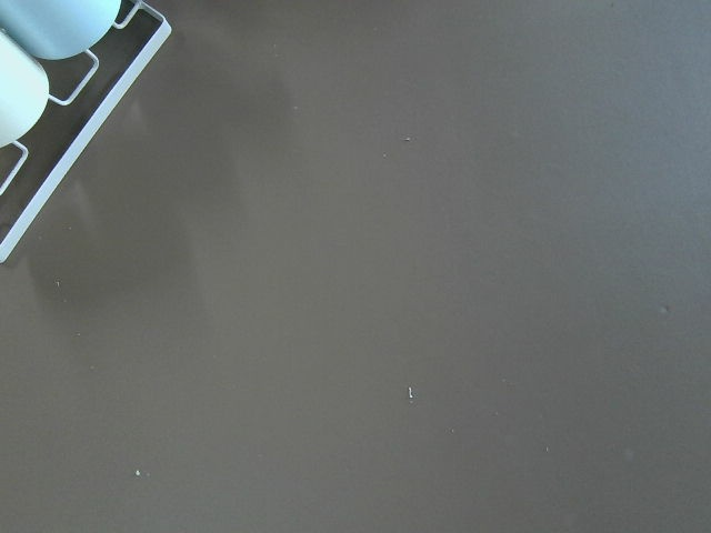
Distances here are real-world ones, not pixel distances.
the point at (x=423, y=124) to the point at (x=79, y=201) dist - 26.7 centimetres
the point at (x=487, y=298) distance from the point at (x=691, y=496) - 20.7 centimetres
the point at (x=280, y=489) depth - 37.5 centimetres
